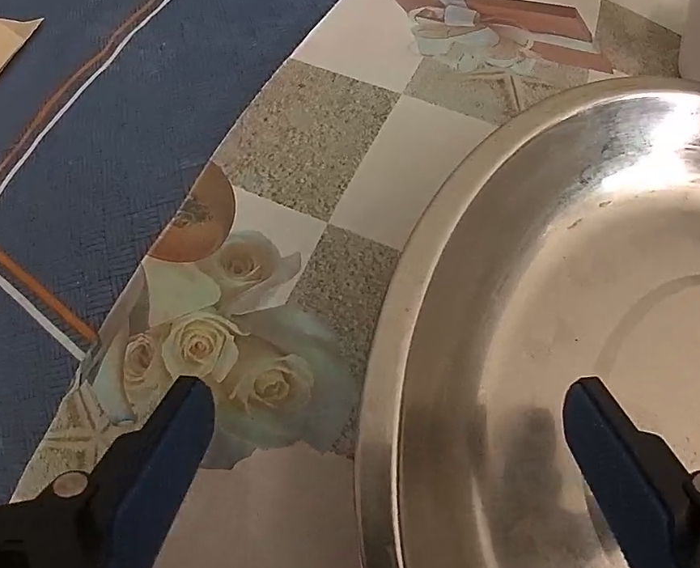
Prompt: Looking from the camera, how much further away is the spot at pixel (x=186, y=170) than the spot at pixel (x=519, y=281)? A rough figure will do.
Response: Approximately 2 centimetres

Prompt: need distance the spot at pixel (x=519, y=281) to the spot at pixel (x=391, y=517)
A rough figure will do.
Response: Approximately 8 centimetres

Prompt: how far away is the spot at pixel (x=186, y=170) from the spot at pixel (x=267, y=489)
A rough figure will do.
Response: Approximately 11 centimetres

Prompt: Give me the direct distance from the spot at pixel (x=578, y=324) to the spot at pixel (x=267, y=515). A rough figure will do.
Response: Approximately 10 centimetres

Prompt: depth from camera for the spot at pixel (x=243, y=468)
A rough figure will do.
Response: Approximately 12 centimetres

